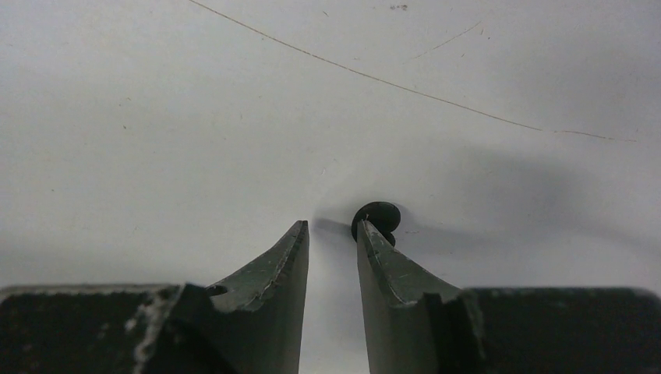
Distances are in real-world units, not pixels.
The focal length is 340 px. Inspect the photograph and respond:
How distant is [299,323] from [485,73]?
0.137m

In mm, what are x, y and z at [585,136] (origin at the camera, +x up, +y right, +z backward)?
(29, 141, -186)

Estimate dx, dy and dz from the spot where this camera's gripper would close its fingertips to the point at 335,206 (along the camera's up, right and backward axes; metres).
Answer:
(0.009, 0.002, -0.010)

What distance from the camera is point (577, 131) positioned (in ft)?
0.600

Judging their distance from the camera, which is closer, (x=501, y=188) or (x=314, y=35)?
(x=314, y=35)

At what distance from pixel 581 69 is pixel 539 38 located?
33mm

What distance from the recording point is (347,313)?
18.3 cm

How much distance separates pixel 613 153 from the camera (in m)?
0.195

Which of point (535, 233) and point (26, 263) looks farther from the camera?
point (535, 233)

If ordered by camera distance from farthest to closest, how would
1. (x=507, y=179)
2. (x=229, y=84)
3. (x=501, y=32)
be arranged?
(x=507, y=179), (x=501, y=32), (x=229, y=84)

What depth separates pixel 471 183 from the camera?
0.176 m

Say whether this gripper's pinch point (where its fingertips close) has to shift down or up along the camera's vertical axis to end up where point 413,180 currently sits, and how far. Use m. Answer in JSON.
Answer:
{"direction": "up", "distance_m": 0.021}

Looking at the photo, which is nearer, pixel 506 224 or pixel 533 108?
pixel 533 108

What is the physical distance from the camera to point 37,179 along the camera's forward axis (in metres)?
0.125

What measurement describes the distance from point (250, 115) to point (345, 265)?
0.088m

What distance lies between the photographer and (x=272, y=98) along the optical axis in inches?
5.36

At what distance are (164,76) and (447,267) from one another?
169 mm

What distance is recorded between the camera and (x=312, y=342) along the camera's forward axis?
0.603 feet

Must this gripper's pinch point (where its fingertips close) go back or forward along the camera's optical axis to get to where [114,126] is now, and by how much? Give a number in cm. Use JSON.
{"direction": "back", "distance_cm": 2.4}

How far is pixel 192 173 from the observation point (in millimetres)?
138

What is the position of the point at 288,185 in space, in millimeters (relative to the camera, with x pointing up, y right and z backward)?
(2, -20, -150)

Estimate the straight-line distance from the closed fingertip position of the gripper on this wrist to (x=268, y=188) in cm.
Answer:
3.3

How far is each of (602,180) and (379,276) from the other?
0.192m

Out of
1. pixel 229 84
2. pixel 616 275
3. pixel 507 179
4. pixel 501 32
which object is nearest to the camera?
pixel 229 84

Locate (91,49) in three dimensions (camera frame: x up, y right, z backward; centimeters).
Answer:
(4.9, -8.4, -11.6)

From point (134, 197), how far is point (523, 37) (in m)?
0.187

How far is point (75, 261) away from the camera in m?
0.138
